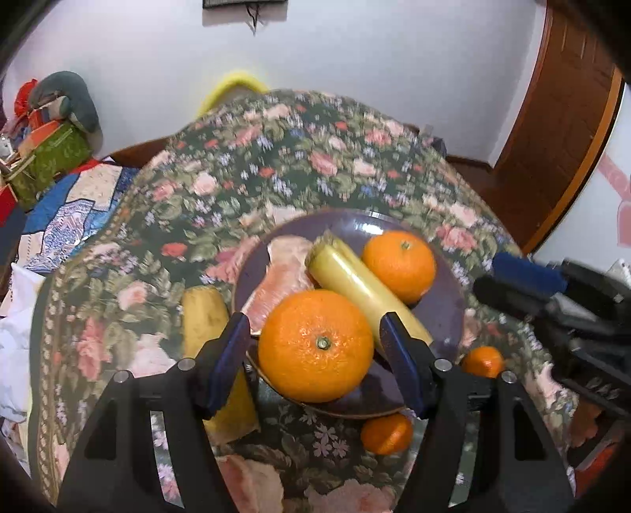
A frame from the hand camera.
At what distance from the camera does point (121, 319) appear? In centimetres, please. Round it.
approx. 14 centimetres
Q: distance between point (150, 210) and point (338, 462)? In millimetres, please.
approx. 374 millimetres
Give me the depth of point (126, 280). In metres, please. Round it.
approx. 0.18 metres
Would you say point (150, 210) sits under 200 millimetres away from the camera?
nope
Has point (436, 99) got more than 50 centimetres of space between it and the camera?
yep
